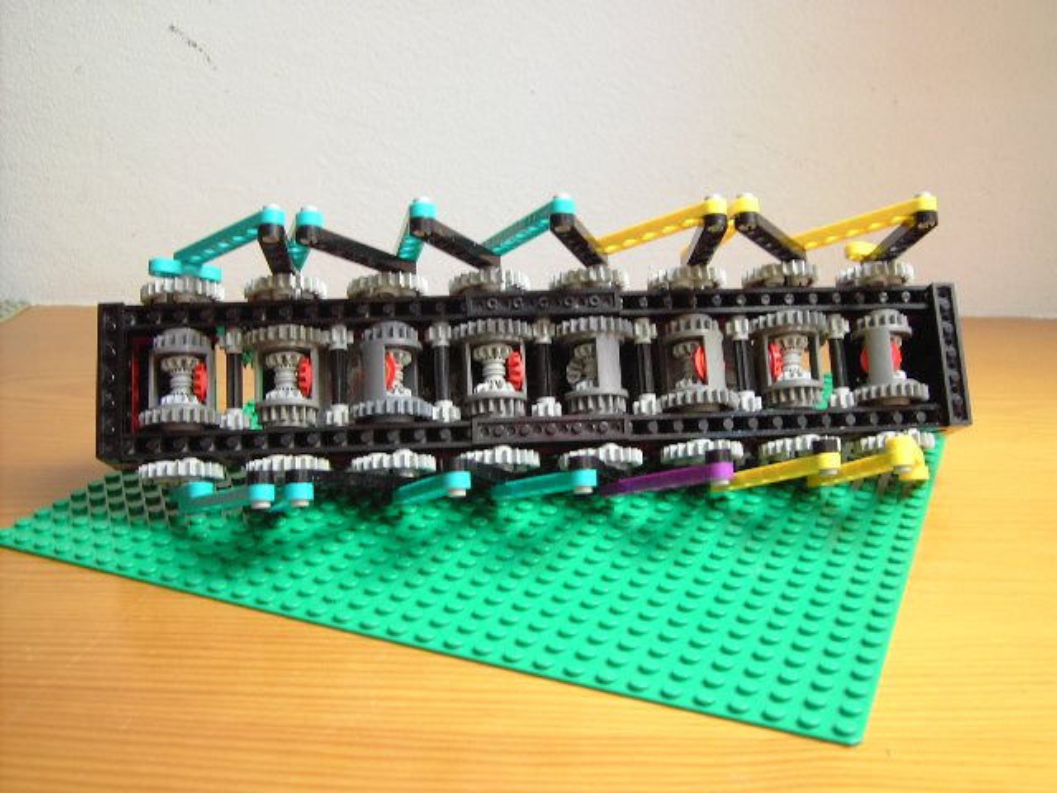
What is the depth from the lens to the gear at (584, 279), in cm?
34.5
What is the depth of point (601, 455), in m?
0.329
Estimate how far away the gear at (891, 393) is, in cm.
34.5
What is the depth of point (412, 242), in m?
0.320
